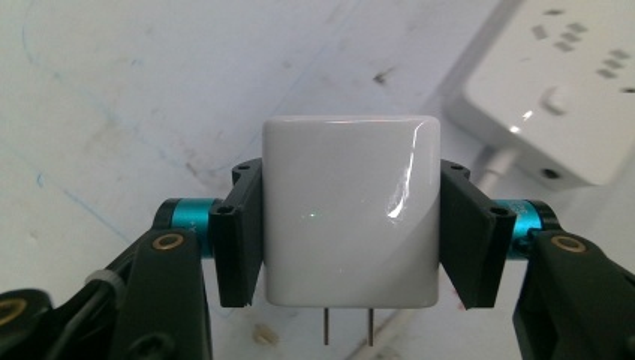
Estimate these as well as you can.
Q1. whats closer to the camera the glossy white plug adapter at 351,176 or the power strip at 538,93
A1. the glossy white plug adapter

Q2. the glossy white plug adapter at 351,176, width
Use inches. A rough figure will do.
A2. 2 inches

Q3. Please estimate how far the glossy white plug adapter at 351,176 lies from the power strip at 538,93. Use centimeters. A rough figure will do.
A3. 14 centimeters

